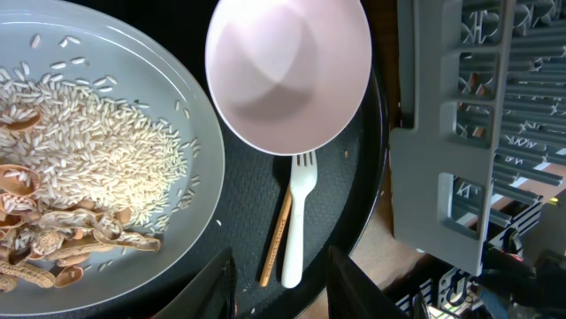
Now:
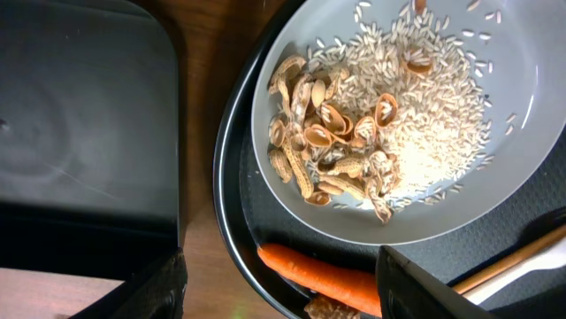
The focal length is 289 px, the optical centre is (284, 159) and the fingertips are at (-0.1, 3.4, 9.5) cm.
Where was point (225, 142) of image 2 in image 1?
out of view
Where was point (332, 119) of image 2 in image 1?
out of view
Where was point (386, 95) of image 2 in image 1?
[3, 166]
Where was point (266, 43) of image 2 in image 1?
out of view
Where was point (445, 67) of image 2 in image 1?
[61, 105]
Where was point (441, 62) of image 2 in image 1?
[55, 102]
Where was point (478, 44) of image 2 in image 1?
[80, 69]
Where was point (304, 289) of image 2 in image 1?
out of view
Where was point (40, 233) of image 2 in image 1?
out of view
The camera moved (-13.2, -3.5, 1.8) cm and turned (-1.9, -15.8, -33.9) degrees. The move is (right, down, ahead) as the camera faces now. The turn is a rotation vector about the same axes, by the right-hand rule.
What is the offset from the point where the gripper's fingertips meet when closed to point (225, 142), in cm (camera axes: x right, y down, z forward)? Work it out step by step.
Match in image 1: out of view, so can't triangulate
Estimated depth ≈ 17.9 cm
Right of the camera = (x - centre x) · depth / focal length = (225 - 284) · 17.9 / 289 = -3.7 cm
Down from the camera = (y - centre y) · depth / focal length = (142 - 159) · 17.9 / 289 = -1.1 cm
Offset = (right, down, depth) - fingertips = (-3.7, -1.1, 17.9) - (-0.1, 3.4, 9.5) = (-3.6, -4.5, 8.4) cm
Would the fingertips close on that exact spot? no
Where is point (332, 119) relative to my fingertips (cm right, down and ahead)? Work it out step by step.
Match in image 1: out of view, so can't triangulate
Estimated depth ≈ 17.1 cm
Right of the camera = (x - centre x) · depth / focal length = (332 - 284) · 17.1 / 289 = 2.8 cm
Down from the camera = (y - centre y) · depth / focal length = (119 - 159) · 17.1 / 289 = -2.4 cm
Offset = (right, down, depth) - fingertips = (2.8, -2.4, 17.1) - (-0.1, 3.4, 9.5) = (2.9, -5.8, 7.6) cm
Would the fingertips close on that exact spot? no
